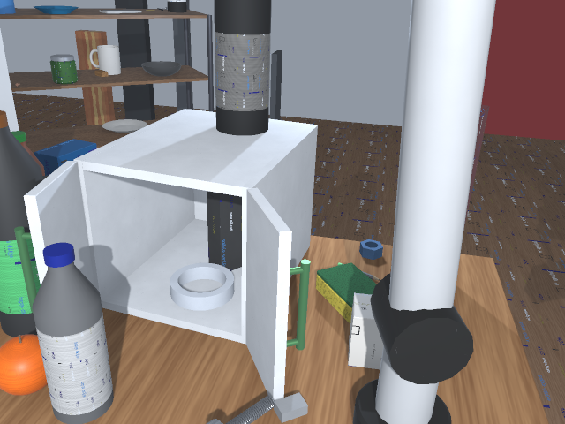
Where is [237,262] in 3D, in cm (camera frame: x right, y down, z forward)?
(-7.8, 8.8, 89.2)

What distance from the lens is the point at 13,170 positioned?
2.119 feet

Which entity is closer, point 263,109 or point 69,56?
point 263,109

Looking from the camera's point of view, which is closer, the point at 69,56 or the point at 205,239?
the point at 205,239

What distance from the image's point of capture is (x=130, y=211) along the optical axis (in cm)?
83.5

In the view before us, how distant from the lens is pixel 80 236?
0.726m

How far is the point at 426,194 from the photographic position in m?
0.449

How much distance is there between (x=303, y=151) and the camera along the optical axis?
84.1 centimetres

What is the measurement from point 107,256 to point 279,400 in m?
0.353

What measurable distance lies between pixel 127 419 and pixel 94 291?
0.534 feet

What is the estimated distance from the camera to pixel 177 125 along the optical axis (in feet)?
2.863

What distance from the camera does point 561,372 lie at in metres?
2.024

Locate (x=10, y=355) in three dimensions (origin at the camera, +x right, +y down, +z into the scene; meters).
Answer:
(-0.320, 0.169, 0.608)

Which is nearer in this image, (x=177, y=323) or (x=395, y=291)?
(x=395, y=291)

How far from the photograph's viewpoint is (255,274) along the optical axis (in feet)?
2.103

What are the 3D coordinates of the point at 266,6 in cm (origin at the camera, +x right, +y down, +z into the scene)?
(-2.4, -30.6, 77.1)

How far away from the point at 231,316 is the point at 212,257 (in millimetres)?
143

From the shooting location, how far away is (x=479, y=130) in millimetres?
757

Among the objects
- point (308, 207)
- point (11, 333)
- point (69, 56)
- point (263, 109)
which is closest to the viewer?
point (11, 333)

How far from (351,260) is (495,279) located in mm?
256

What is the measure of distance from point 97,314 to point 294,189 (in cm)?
37.3

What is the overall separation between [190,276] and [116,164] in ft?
0.792

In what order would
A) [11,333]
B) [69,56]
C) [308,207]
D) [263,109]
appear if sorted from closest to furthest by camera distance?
[11,333]
[263,109]
[308,207]
[69,56]
